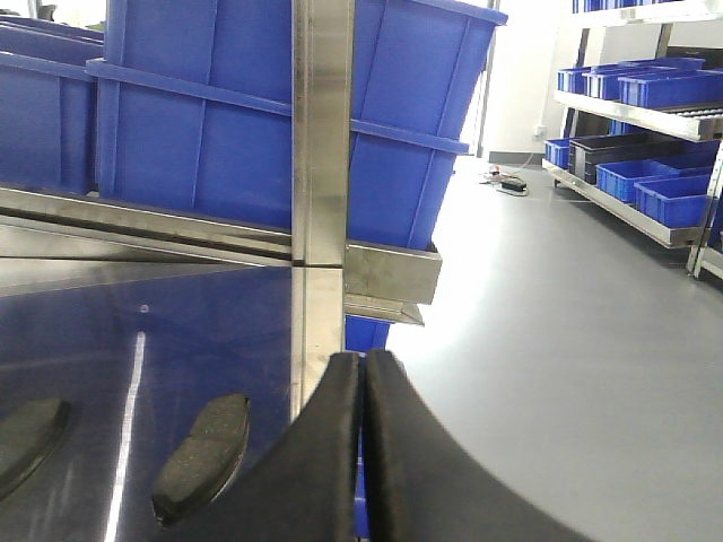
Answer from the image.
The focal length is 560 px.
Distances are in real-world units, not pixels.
What is the Euclidean distance between the spot at column 365, row 373 and the spot at column 298, row 119? About 1.8 feet, straight-line.
What is the distance between the camera and the spot at column 651, row 361? It's about 7.7 feet away.
checking depth order, the spot at column 298, row 119 or the spot at column 601, row 411 nearer the camera? Pretty sure it's the spot at column 298, row 119.
Which sits in front relative to the camera, the spot at column 541, row 385 or the spot at column 365, row 373? It's the spot at column 365, row 373.
Can you tell me whether the spot at column 700, row 410 or the spot at column 366, row 26 is closer to the camera? That would be the spot at column 366, row 26.
